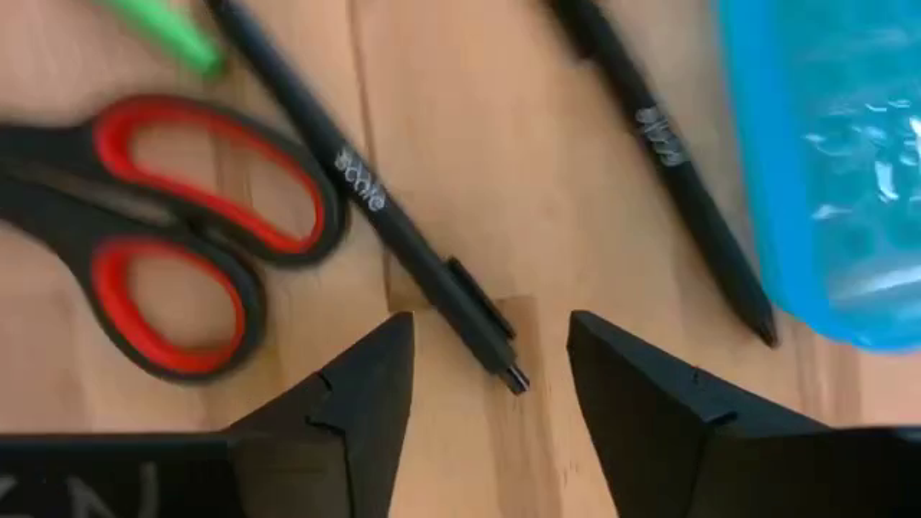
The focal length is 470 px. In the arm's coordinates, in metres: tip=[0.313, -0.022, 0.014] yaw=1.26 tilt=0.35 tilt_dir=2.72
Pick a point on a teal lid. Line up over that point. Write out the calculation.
Teal lid: at (833, 158)
Going straight down, the gripper lands at: (495, 327)
Error right in the picture ≈ 0.101 m
Error up in the picture ≈ 0.048 m
Picture right, in the arm's axes = (cos(yaw), sin(yaw)) = (cos(1.26), sin(1.26)) = (0.306, 0.952)
Picture up, in the arm's axes = (-sin(yaw), cos(yaw)) = (-0.952, 0.306)
Move = error right × picture right + error up × picture up = 0.101 × (0.306, 0.952) + 0.048 × (-0.952, 0.306) = (-0.015, 0.111) m
Goal = tip + move = (0.313, -0.022) + (-0.015, 0.111) = (0.298, 0.089) m
Length of the move = √((-0.015)² + 0.111²) = 0.112 m
Lined up already (within 0.02 m)? 0.112 ≥ 0.02, so no
